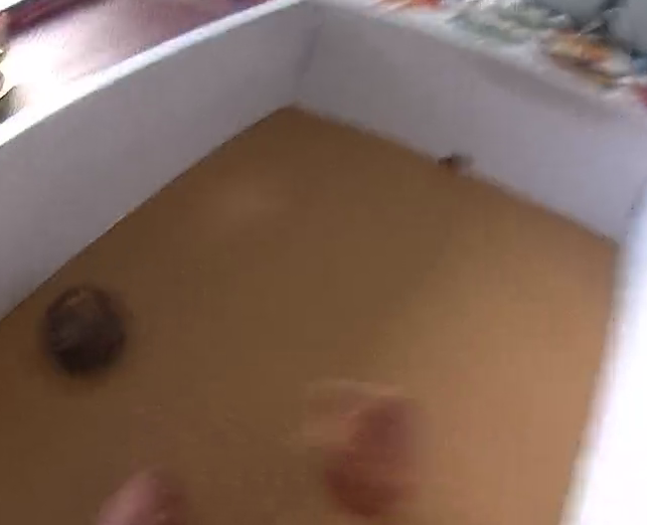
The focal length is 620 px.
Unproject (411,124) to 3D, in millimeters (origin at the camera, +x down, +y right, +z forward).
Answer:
(-110, 67, 479)

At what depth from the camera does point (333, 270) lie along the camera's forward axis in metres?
0.358

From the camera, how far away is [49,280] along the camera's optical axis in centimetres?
31.7

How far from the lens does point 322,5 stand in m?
0.461

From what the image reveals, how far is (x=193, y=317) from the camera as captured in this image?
1.028 ft

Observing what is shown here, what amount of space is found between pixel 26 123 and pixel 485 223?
0.297 m

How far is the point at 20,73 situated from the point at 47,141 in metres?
0.512

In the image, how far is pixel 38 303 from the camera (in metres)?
0.304

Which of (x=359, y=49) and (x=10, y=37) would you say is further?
(x=10, y=37)

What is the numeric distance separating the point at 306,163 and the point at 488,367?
20.2 cm

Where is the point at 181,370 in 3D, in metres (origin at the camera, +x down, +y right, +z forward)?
(0.050, -0.067, 0.286)

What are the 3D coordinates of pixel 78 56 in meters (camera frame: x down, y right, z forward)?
(-0.278, -0.312, 0.735)

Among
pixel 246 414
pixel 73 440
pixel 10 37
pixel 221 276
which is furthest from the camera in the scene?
pixel 10 37

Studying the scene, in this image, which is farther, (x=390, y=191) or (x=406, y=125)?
(x=406, y=125)

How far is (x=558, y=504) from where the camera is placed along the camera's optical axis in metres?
0.260

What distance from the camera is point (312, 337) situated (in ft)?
1.036

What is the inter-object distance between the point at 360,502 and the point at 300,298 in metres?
0.126

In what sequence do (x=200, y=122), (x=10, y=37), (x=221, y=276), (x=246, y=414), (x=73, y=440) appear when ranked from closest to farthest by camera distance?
(x=73, y=440) < (x=246, y=414) < (x=221, y=276) < (x=200, y=122) < (x=10, y=37)

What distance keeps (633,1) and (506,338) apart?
113.2 cm

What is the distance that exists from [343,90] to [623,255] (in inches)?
9.87

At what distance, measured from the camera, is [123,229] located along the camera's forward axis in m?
0.357

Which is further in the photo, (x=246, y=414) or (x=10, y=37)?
(x=10, y=37)

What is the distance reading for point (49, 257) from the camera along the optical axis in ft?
1.026
